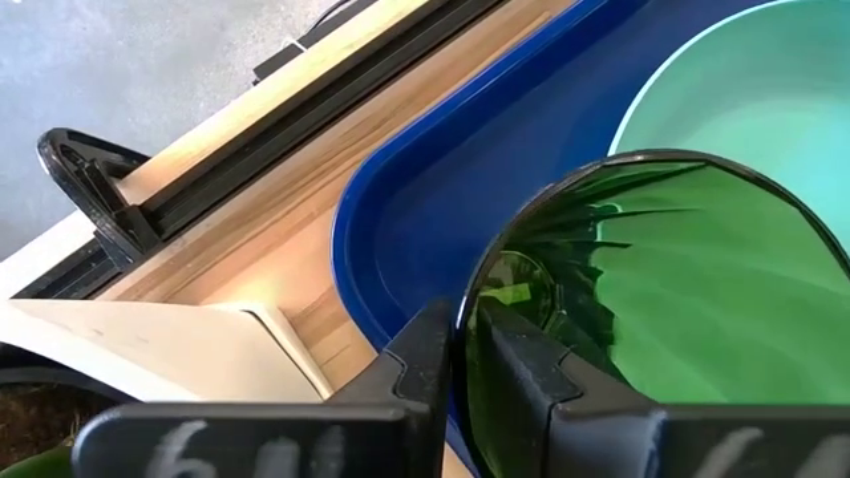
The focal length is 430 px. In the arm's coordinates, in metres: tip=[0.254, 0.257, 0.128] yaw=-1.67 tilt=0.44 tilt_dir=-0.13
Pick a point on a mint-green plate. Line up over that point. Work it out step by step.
Mint-green plate: at (745, 98)
Going straight down, the gripper lands at: (442, 297)
Offset right in the picture ≈ 0.174 m
Offset up in the picture ≈ 0.114 m
Picture right, in the arm's axes = (cos(yaw), sin(yaw)) = (cos(-1.67), sin(-1.67)) = (-0.099, -0.995)
Picture up, in the arm's axes = (-sin(yaw), cos(yaw)) = (0.995, -0.099)
Move = offset right × picture right + offset up × picture up = 0.174 × (-0.099, -0.995) + 0.114 × (0.995, -0.099) = (0.096, -0.184) m
New position = tip + move = (0.254, 0.257) + (0.096, -0.184) = (0.350, 0.073) m
Distance to move = √(0.096² + (-0.184)²) = 0.208 m
Already lined up (within 0.02 m)? 0.208 ≥ 0.02, so no
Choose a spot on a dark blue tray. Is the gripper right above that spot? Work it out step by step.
Dark blue tray: at (523, 125)
Going straight down, the gripper lands at: (442, 297)
Offset right in the picture ≈ 0.046 m
Offset up in the picture ≈ 0.099 m
Picture right, in the arm's axes = (cos(yaw), sin(yaw)) = (cos(-1.67), sin(-1.67)) = (-0.099, -0.995)
Picture up, in the arm's axes = (-sin(yaw), cos(yaw)) = (0.995, -0.099)
Move = offset right × picture right + offset up × picture up = 0.046 × (-0.099, -0.995) + 0.099 × (0.995, -0.099) = (0.094, -0.056) m
New position = tip + move = (0.254, 0.257) + (0.094, -0.056) = (0.348, 0.201) m
Distance to move = √(0.094² + (-0.056)²) = 0.109 m
Lined up (within 0.02 m)? 0.109 ≥ 0.02, so no
